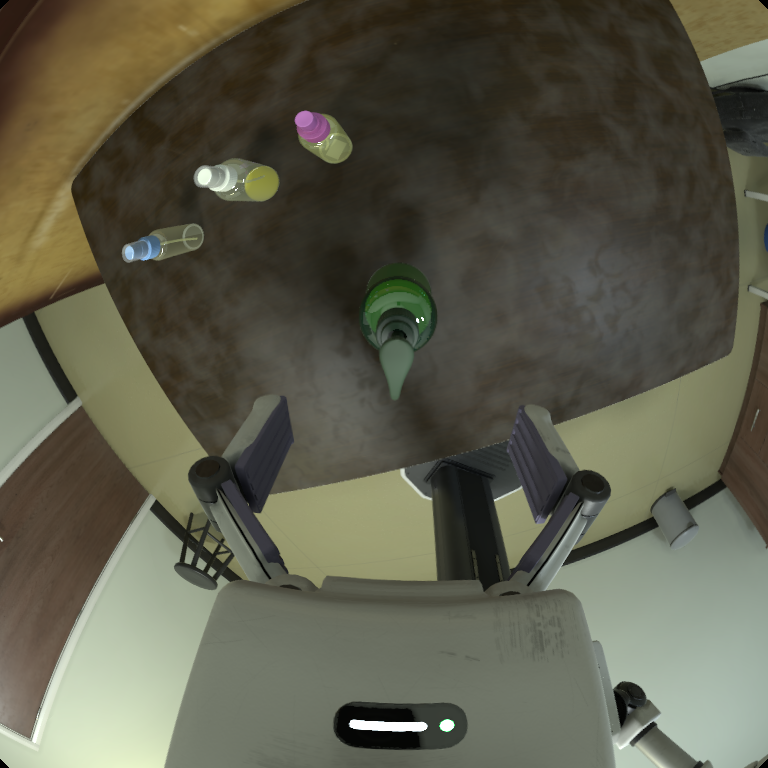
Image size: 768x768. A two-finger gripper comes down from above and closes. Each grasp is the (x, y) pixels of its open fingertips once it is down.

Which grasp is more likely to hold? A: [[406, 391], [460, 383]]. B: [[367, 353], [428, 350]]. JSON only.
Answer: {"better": "B", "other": "finger_hits_object"}

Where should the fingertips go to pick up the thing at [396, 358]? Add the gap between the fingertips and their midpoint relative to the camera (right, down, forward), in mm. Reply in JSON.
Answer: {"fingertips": [[367, 352], [427, 352]], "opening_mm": 41, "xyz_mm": [9, -22, 223]}

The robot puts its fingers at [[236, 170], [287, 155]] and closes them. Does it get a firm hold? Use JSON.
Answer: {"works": false, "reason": "misses"}

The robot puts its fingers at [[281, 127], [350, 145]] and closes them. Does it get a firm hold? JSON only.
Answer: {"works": true}

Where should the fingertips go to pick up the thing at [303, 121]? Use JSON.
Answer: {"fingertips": [[288, 139], [344, 121]]}

